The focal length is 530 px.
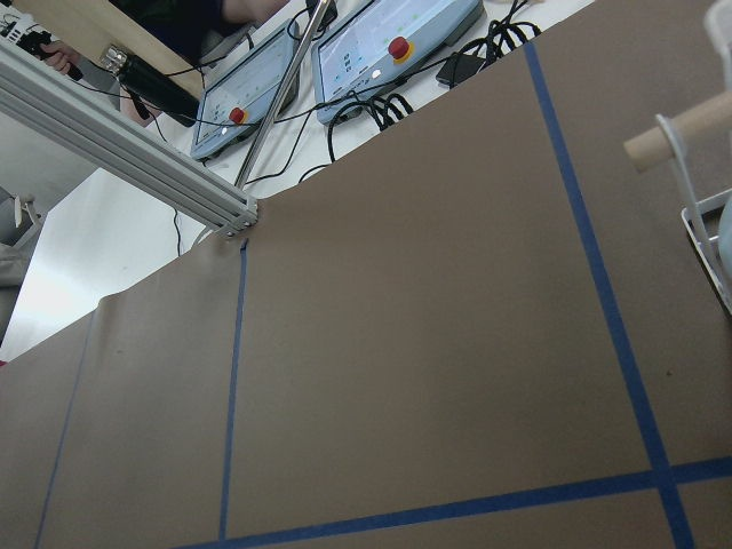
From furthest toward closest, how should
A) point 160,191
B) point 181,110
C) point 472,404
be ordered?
point 181,110, point 160,191, point 472,404

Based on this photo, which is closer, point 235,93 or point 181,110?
point 235,93

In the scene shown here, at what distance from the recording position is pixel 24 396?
0.956 meters

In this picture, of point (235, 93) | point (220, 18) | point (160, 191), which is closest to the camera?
point (160, 191)

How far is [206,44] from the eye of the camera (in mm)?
1495

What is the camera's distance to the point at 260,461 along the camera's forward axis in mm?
513

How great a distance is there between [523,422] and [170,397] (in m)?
0.458

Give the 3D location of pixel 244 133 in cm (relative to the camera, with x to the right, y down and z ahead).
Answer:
(-23.4, -26.5, 100.4)

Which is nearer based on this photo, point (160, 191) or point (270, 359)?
point (270, 359)

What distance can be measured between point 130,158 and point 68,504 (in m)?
0.480

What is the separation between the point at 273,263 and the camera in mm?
629

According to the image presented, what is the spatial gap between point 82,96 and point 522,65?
1.419ft

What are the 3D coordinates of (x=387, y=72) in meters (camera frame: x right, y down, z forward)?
(0.029, -0.290, 0.765)

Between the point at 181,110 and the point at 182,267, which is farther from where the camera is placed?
the point at 181,110

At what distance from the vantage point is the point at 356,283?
528 millimetres

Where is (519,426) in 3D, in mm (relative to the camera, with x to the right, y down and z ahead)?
(106, 106, 367)

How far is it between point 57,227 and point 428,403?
1556mm

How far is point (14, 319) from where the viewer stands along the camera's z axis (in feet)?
4.966

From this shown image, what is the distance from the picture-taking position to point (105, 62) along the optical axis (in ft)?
3.776

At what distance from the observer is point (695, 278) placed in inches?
13.11

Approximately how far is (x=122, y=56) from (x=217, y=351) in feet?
2.723

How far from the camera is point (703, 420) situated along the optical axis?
0.986ft

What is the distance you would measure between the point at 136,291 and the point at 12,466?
0.370 metres
